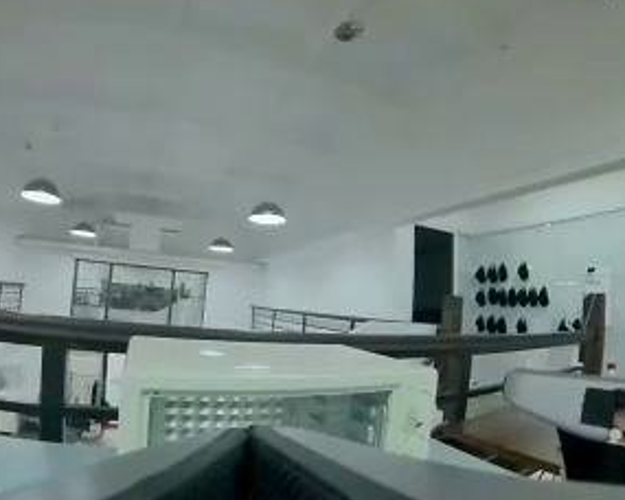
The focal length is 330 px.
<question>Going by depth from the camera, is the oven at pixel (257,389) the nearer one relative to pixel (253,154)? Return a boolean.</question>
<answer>true</answer>
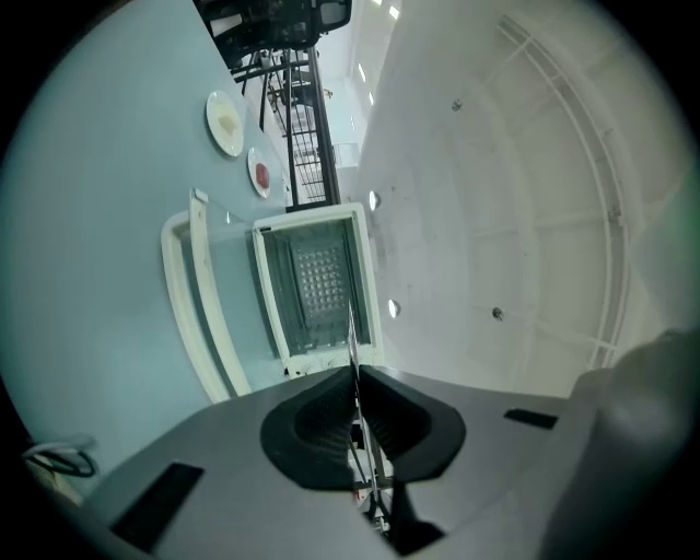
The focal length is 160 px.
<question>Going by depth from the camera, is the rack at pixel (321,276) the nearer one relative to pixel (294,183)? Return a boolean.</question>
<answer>true</answer>
